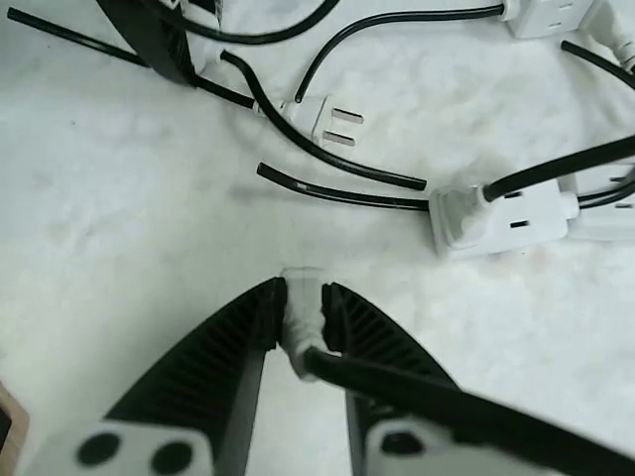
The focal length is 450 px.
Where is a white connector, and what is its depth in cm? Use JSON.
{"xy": [470, 227], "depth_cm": 16.4}
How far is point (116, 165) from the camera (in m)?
0.216
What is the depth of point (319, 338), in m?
0.116
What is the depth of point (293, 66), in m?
0.238
